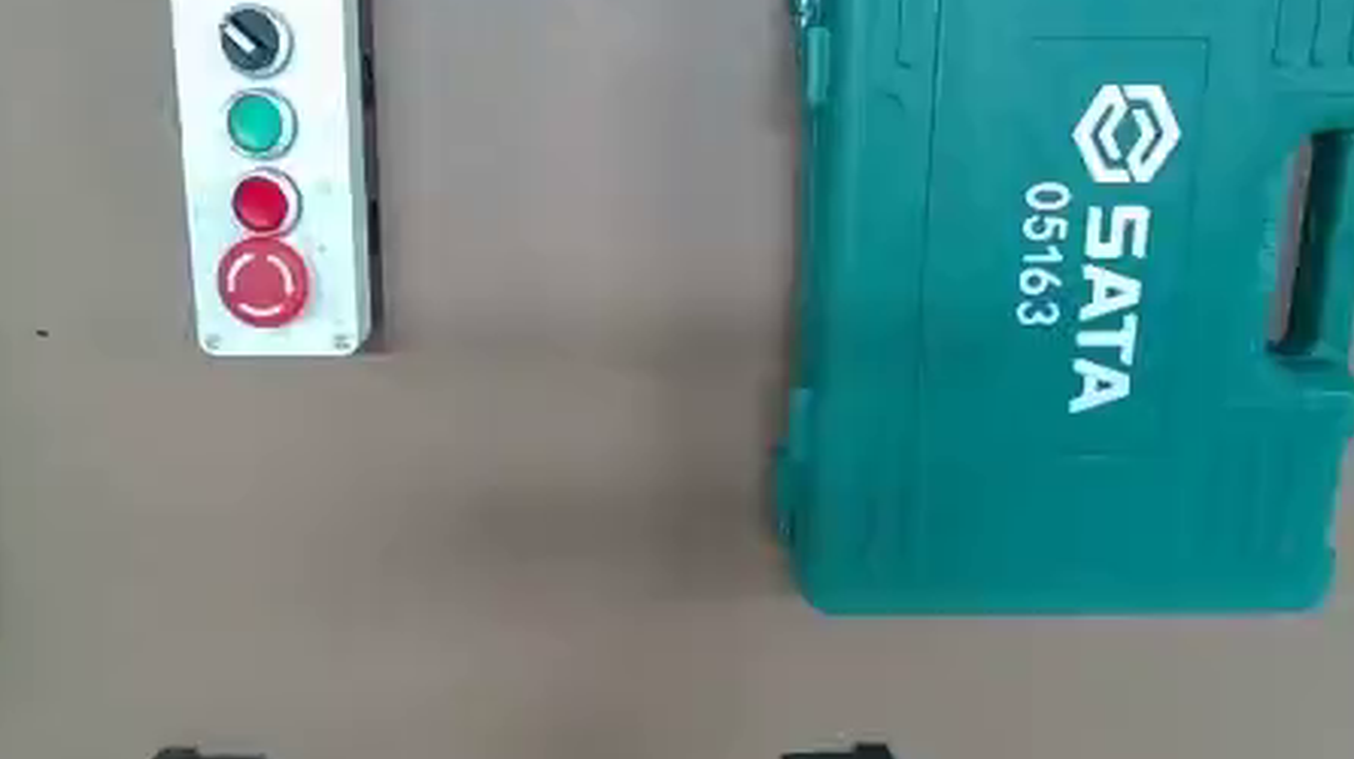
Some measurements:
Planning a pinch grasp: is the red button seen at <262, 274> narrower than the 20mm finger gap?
no

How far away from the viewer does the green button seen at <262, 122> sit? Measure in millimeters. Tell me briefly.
Looking through the camera, the green button seen at <262, 122> is about 488mm away.

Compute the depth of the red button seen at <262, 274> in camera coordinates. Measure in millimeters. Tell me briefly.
From where the picture was taken, the red button seen at <262, 274> is about 494mm away.

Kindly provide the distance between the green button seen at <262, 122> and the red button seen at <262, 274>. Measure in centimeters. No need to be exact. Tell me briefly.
Straight-line distance, the green button seen at <262, 122> to the red button seen at <262, 274>: 6cm.

